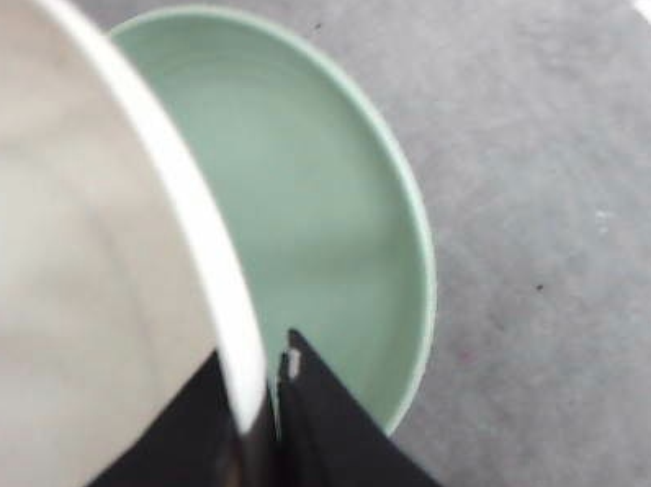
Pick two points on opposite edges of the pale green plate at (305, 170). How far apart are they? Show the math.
Physical size ≈ 16.2 cm
Edge pixels: (215, 9), (406, 407)
Apparent size = √((406 - 215)² + (407 - 9)²) = 441 px
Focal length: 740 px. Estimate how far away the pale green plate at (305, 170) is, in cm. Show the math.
Distance = focal length · physical size / apparent size = 740 · 16.2 / 441 = 27.2 cm
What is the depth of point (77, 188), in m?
0.165
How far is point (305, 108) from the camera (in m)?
0.285
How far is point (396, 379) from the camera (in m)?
0.271
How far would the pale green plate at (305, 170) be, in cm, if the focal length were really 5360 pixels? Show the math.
Distance = focal length · physical size / apparent size = 5360 · 16.2 / 441 = 196.9 cm
